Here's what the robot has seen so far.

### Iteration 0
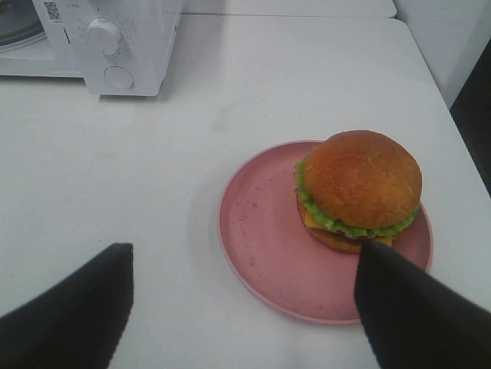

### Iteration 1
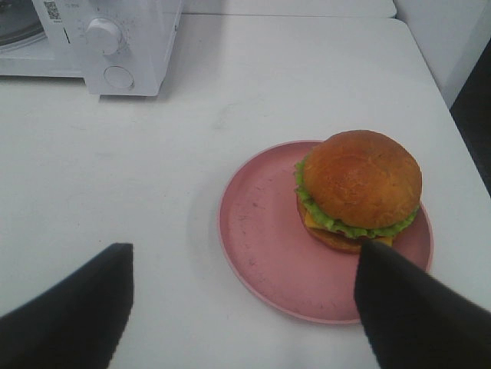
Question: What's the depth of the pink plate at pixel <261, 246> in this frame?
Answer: ~0.385 metres

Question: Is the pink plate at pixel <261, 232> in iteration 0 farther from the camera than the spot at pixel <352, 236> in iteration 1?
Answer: Yes

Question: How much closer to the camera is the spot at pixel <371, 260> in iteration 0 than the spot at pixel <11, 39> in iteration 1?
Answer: 0.404 metres

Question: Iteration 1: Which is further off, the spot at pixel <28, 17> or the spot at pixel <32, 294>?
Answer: The spot at pixel <28, 17>

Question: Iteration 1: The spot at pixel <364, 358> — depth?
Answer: ~0.324 metres

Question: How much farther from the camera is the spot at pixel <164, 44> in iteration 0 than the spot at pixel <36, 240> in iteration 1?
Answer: 0.142 metres

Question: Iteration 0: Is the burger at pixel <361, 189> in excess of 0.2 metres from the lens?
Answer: Yes

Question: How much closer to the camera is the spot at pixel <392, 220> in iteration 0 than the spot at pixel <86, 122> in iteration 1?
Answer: 0.178 metres

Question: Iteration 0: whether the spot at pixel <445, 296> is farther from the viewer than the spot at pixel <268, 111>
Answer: No

